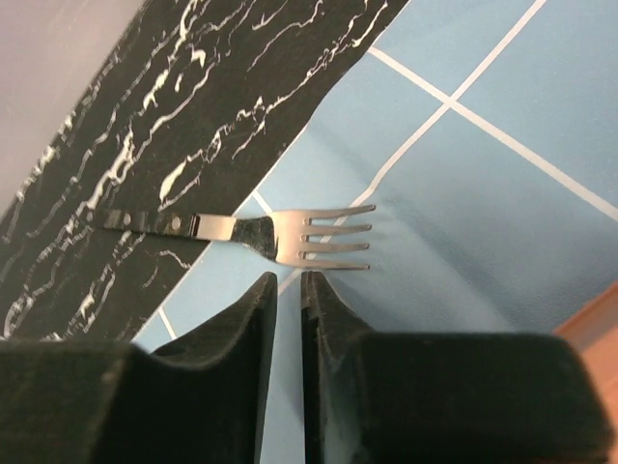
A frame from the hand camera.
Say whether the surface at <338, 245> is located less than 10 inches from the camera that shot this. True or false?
True
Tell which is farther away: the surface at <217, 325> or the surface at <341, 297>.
The surface at <341, 297>
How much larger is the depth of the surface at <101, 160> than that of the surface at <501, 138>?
5.5 inches
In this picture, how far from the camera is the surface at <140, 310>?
8.3 inches
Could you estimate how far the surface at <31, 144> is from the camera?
13.3 inches
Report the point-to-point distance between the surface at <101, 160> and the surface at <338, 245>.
8.0 inches
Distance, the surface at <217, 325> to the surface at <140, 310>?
5.6 inches
